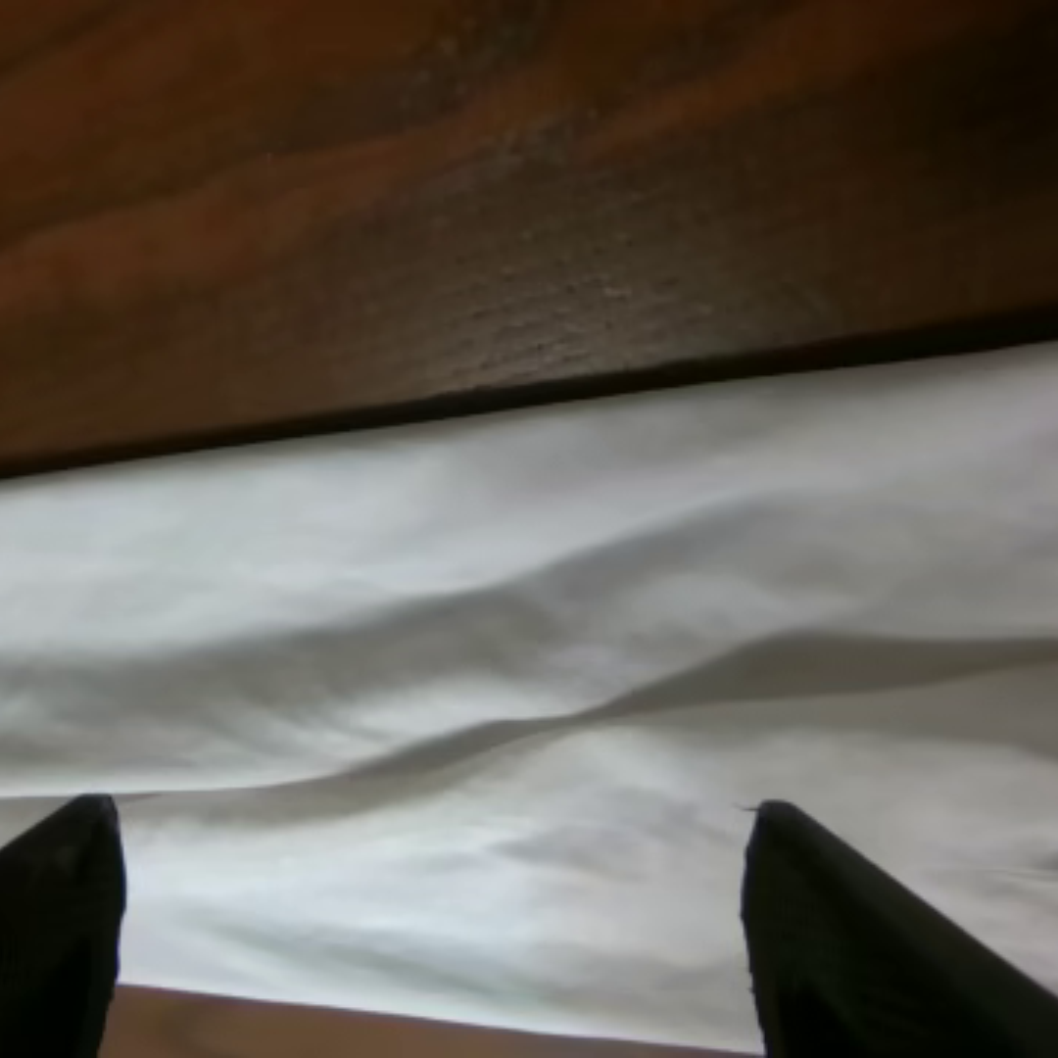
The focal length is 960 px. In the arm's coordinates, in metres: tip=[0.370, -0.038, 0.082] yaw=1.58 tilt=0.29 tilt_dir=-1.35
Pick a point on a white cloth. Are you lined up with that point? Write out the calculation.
White cloth: at (433, 659)
Going straight down, the gripper lands at: (579, 488)
Offset right in the picture ≈ -0.026 m
Offset up in the picture ≈ -0.043 m
Picture right, in the arm's axes = (cos(yaw), sin(yaw)) = (cos(1.58), sin(1.58)) = (-0.009, 1.000)
Picture up, in the arm's axes = (-sin(yaw), cos(yaw)) = (-1.000, -0.009)
Move = offset right × picture right + offset up × picture up = -0.026 × (-0.009, 1.000) + (-0.043) × (-1.000, -0.009) = (0.043, -0.026) m
Goal = tip + move = (0.370, -0.038) + (0.043, -0.026) = (0.413, -0.064) m
Distance to move = √(0.043² + (-0.026)²) = 0.050 m
Lined up (within 0.02 m)? 0.050 ≥ 0.02, so no
